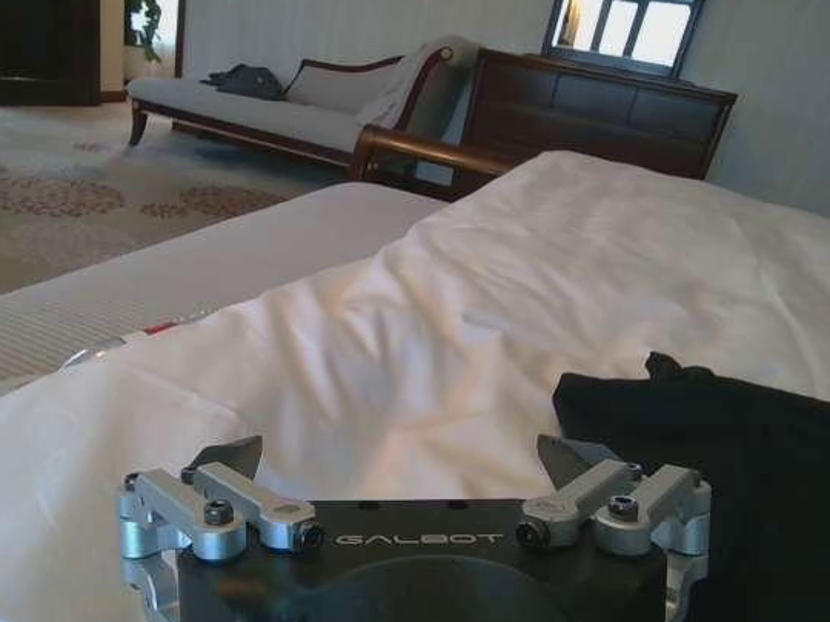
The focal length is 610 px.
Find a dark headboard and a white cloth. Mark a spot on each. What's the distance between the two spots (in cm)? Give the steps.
Dark headboard: pixel (535, 105), depth ≈ 277.4 cm
White cloth: pixel (394, 373), depth ≈ 38.3 cm
Difference across the image ≈ 122.9 cm
Depth difference = 277.4 − 38.3 = 239.1 cm
Distance = √(difference across the image² + depth difference²) = √(122.9² + 239.1²) = 268.8 cm
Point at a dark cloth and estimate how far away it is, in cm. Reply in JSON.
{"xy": [251, 82], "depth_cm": 340.0}
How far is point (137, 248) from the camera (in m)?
2.075
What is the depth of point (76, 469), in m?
0.228
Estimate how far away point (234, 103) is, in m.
3.097
